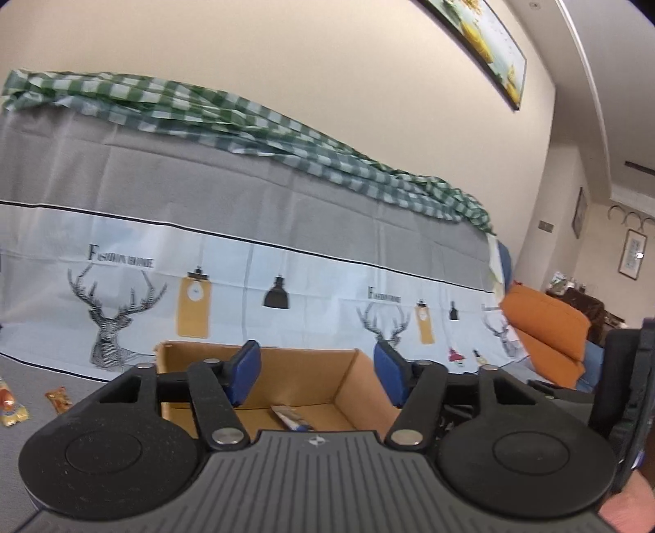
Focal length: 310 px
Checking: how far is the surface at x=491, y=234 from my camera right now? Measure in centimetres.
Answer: 118.7 cm
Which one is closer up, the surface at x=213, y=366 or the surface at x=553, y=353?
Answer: the surface at x=213, y=366
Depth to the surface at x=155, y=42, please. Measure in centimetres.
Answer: 49.1 cm
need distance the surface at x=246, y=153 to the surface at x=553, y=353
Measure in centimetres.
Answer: 128.0 cm
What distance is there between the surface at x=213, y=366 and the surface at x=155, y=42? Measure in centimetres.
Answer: 79.6 cm
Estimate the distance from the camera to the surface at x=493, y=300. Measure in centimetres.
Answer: 113.0 cm
